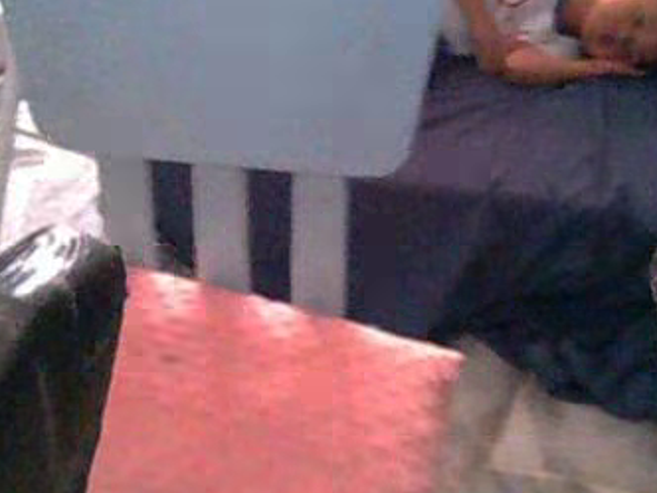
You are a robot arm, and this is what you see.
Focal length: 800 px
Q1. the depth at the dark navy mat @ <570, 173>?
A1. 103.0 centimeters

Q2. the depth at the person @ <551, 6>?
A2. 122.8 centimeters

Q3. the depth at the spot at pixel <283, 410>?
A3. 60.3 centimeters

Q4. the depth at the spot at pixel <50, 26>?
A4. 64.4 centimeters

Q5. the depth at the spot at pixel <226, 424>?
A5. 59.4 centimeters

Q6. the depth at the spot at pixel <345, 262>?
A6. 71.1 centimeters

